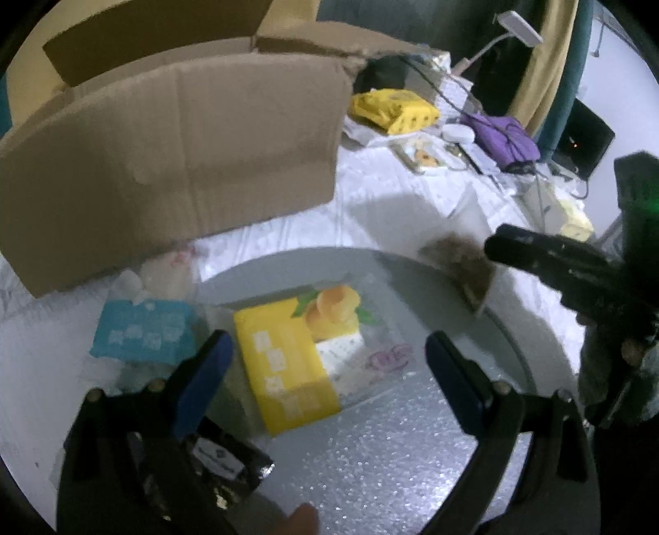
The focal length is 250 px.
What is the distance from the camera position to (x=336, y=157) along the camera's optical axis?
17.4 cm

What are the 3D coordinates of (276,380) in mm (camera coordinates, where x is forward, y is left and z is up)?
(103, 23, -50)

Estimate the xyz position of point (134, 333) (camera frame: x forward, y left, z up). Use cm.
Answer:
(9.3, 9.4, -3.3)

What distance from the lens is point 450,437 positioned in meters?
0.12

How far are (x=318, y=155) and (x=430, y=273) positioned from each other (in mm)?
124

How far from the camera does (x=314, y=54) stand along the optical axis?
0.15 meters

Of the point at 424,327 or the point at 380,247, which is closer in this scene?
the point at 424,327

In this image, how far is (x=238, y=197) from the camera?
0.497ft

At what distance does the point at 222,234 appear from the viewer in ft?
0.60

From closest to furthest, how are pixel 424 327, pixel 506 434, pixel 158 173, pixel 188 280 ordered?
pixel 506 434 < pixel 158 173 < pixel 188 280 < pixel 424 327

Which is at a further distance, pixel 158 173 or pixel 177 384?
pixel 158 173

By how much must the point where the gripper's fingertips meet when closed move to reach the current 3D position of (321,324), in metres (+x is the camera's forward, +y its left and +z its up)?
(-0.010, 0.003, 0.006)

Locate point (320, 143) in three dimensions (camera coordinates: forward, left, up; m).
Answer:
(0.155, 0.005, 0.082)

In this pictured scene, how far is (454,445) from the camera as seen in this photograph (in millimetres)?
115

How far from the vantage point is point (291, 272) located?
174 mm

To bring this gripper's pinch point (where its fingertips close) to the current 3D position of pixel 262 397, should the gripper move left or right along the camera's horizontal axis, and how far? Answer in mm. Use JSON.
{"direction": "left", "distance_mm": 28}

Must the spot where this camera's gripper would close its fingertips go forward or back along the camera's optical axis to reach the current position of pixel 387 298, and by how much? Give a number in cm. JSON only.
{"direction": "forward", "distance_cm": 4.2}

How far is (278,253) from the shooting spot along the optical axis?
0.18 meters

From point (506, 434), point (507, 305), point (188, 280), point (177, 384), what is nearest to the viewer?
point (506, 434)

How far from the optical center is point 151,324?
3.89 inches

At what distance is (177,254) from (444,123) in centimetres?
45.0

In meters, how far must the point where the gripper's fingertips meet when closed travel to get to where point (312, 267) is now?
0.06

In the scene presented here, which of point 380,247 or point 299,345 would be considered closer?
point 299,345

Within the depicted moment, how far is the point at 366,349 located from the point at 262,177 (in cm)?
11.9

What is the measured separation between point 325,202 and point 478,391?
0.17 m

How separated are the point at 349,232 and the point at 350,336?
10.6 centimetres

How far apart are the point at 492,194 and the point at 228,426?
0.39m
